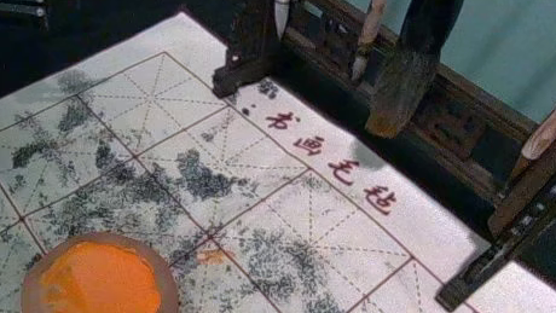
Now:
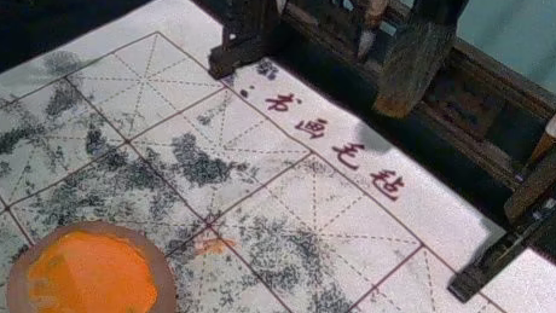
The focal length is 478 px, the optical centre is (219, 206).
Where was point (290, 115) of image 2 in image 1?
[289, 133]
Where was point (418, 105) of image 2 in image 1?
[408, 126]
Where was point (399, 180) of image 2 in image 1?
[391, 196]
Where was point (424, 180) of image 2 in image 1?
[415, 196]
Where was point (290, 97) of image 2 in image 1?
[289, 115]
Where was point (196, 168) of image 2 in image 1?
[199, 183]
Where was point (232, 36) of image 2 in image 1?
[235, 58]
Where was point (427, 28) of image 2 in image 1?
[412, 56]
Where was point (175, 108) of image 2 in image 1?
[181, 125]
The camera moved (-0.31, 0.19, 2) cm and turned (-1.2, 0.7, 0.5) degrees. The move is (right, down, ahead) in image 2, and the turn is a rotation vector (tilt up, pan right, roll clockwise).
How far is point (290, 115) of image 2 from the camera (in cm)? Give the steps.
In image 1: (289, 133)
Lens distortion: small
With the camera's turn undone = (289, 133) rotated by (1.2, -0.7, -0.5) degrees = (283, 122)
Parallax in x = 283 - 290 = -7 px, too small to triangulate
Depth by eye ≈ 37.5 cm
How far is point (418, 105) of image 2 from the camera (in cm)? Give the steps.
In image 1: (408, 126)
Lens distortion: small
With the camera's turn undone = (408, 126) rotated by (1.2, -0.7, -0.5) degrees = (401, 114)
Parallax in x = 401 - 418 = -17 px
Pixels from centre = 401 - 219 = 182 px
Depth = (focal length · move right - pixels from centre · move ahead) / parallax = (478 · (-0.31) - 182 · 2) / (-17) = (-148.18 - 364) / (-17) = -512.18 / (-17) = 30.1 cm
